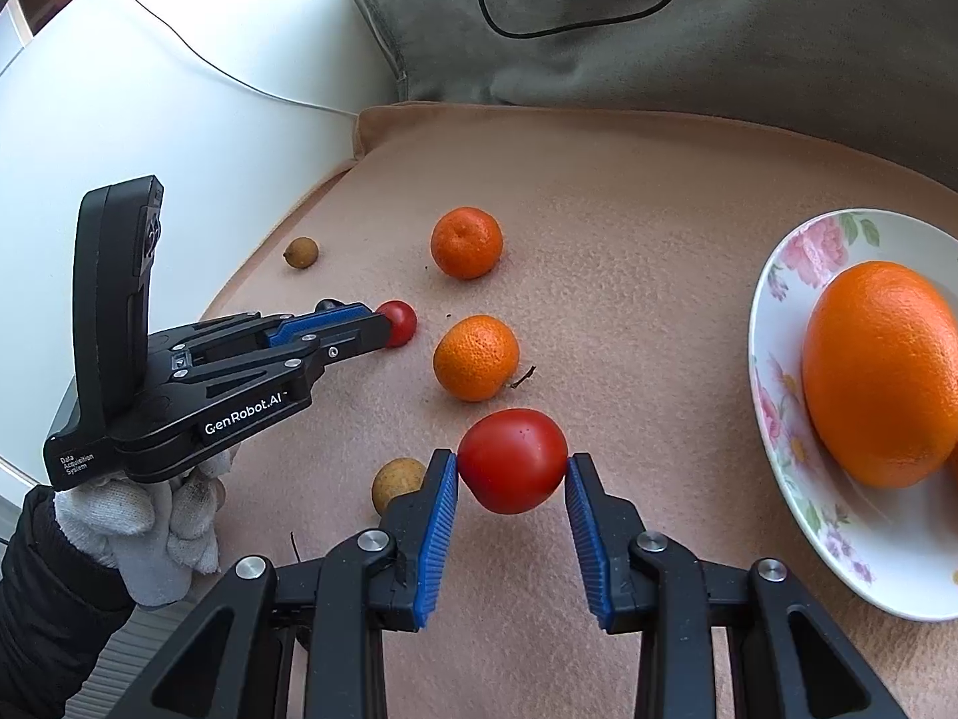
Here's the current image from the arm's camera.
I'd like to know the width of the bigger tomato seen at (512, 454). In centimeters, please. Just the number. Answer: 3.1
Can you tell how far the bigger tomato seen at (512, 454) is from the camera? In centimeters, please. Just the number. Answer: 11.1
